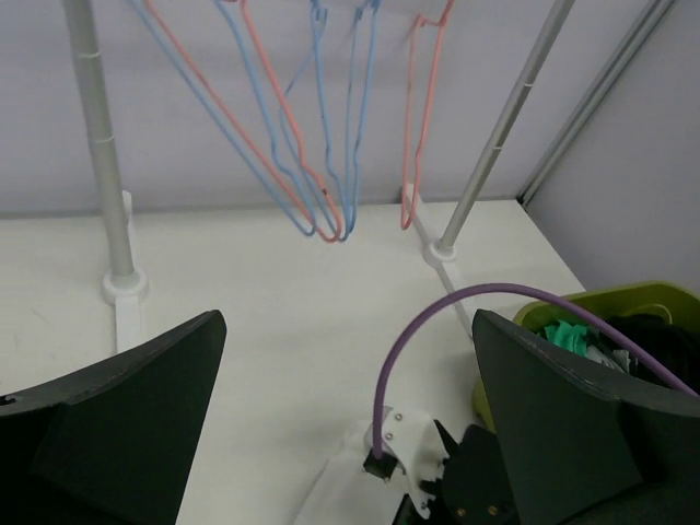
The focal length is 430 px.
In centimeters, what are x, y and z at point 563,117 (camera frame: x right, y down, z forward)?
(44.6, -32.0, 89.7)

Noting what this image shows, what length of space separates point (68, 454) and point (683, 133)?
0.940 metres

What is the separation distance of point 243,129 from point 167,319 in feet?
1.037

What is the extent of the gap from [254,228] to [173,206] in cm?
14.6

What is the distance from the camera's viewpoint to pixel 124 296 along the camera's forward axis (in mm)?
569

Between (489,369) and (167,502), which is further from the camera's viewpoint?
(489,369)

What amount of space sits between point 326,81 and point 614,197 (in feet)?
2.014

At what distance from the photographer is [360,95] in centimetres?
70.5

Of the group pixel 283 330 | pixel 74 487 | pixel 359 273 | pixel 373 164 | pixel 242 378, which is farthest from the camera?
pixel 373 164

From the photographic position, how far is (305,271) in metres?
0.708

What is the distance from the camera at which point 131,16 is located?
0.519 metres

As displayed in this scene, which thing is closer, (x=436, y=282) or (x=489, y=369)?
(x=489, y=369)

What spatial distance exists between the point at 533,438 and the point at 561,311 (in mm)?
533

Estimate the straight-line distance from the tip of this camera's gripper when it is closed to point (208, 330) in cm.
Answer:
4.6

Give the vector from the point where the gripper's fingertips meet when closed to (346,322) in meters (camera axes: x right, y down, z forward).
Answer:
(-0.008, 0.064, 0.512)

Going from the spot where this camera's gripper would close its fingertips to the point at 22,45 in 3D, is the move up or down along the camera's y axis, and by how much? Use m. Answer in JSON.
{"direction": "up", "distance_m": 0.281}

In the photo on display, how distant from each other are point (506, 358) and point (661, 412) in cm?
5.9

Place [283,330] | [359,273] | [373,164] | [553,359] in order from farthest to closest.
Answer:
[373,164], [359,273], [283,330], [553,359]

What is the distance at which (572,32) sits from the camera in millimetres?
739

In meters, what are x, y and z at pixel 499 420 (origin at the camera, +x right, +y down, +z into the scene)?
(0.043, 0.045, 0.126)

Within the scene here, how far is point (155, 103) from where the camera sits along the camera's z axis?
1.995ft

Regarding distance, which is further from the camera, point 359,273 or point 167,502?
point 359,273

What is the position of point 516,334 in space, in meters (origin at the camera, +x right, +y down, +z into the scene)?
(0.045, 0.018, 0.116)

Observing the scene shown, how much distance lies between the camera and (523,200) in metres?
1.052

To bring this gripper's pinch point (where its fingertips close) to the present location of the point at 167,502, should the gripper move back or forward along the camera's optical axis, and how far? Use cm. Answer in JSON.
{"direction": "back", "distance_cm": 4.4}

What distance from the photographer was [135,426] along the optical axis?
9.0 centimetres

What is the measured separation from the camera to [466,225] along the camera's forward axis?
90.1cm
